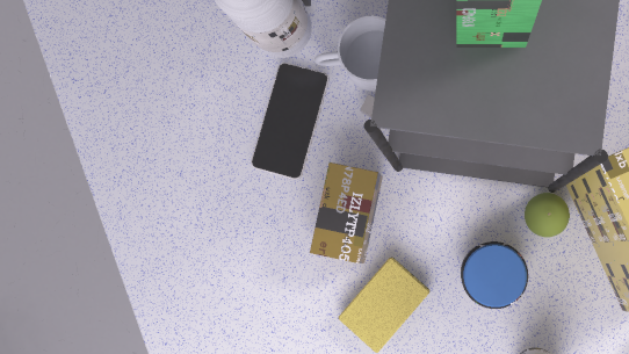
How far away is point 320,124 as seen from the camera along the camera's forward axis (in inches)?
51.86

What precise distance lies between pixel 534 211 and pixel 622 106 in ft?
0.665

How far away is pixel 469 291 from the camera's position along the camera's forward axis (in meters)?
1.134

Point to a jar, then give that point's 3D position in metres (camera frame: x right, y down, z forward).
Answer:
[494,275], at (0.222, 0.122, 1.129)

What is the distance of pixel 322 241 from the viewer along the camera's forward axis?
1225 millimetres

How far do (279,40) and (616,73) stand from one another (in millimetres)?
471

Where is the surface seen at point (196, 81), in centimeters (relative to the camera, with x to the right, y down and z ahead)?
(-17.1, -13.8, 135.0)

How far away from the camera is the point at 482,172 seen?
49.93 inches

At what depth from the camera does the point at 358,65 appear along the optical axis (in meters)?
1.312

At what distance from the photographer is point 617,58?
4.137 ft

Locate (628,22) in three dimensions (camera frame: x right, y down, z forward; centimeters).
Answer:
(44.0, -21.6, 126.3)

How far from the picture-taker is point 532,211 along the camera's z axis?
3.988 ft

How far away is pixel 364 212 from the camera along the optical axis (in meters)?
1.220
